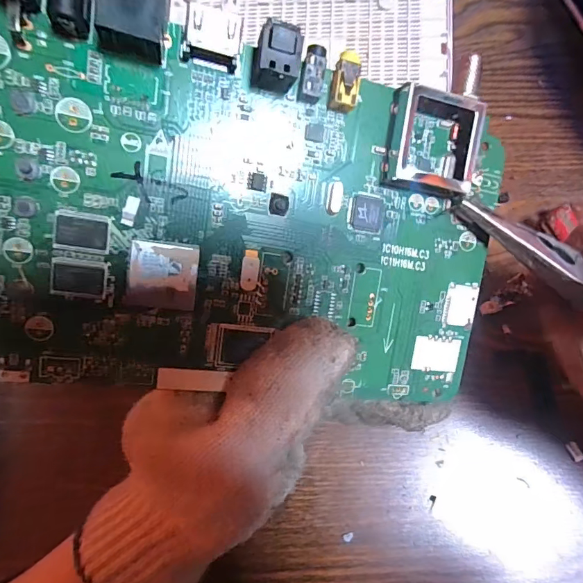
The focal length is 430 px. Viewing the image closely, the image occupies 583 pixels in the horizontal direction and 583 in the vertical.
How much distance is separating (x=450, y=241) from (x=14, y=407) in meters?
0.270

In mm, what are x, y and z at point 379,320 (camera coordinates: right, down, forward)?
(32, 11, 152)

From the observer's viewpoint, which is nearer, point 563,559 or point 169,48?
point 169,48

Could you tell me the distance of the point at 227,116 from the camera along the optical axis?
132mm

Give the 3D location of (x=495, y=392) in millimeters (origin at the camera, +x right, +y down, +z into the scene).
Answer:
(120, 60, 243)

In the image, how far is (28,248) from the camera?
0.122 meters

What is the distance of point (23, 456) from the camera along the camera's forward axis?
275 mm

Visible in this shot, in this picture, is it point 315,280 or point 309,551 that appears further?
point 309,551

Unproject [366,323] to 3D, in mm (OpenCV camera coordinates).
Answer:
(27, 12, 151)

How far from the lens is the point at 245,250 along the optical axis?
137mm

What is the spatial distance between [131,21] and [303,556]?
0.805 feet

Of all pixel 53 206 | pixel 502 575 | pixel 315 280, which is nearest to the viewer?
pixel 53 206

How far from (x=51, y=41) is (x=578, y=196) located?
29.1 cm

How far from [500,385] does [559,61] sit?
234 mm

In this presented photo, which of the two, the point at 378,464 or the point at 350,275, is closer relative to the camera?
the point at 350,275

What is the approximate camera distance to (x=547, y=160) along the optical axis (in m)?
0.285

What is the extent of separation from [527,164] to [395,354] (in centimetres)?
20.6

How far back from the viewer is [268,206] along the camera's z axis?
138 mm

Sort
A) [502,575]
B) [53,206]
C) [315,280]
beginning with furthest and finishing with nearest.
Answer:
1. [502,575]
2. [315,280]
3. [53,206]

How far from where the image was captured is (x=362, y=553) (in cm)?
22.1

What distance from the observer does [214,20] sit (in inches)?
11.34

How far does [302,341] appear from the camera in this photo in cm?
13.1

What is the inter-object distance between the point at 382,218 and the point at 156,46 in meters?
0.083
